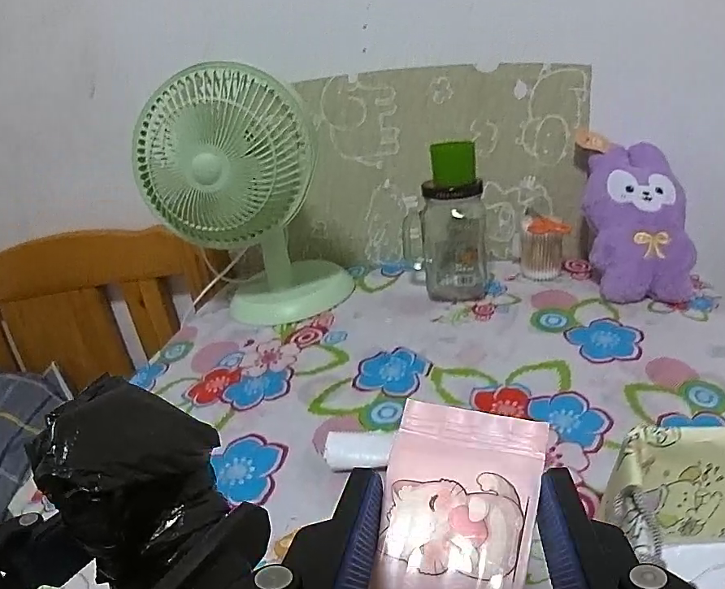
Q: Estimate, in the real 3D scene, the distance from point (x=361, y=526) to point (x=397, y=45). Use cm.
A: Just about 66.0 centimeters.
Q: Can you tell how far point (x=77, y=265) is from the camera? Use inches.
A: I'd estimate 34.0 inches.
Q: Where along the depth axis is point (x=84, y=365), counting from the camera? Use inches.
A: Somewhere near 38.2 inches.
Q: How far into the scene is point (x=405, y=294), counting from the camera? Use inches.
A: 25.4 inches or so.
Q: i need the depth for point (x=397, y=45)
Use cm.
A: I'd say 62.7 centimeters.
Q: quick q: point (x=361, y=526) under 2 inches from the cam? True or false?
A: False
